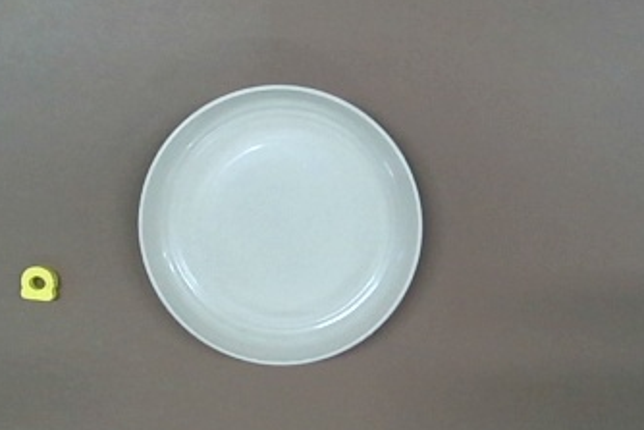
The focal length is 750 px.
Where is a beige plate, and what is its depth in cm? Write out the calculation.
Location: (280, 226)
Opposite edges: (137, 225), (423, 225)
Size in the image = 423 - 137 = 286 px
Real size: about 19.9 cm
Depth = focal length * real size / size in the image = 750 * 19.9 / 286 = 52.2 cm
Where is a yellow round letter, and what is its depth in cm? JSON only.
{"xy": [39, 284], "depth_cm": 55.2}
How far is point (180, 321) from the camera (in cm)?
53.0
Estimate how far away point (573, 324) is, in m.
0.555
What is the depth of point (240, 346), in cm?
54.0
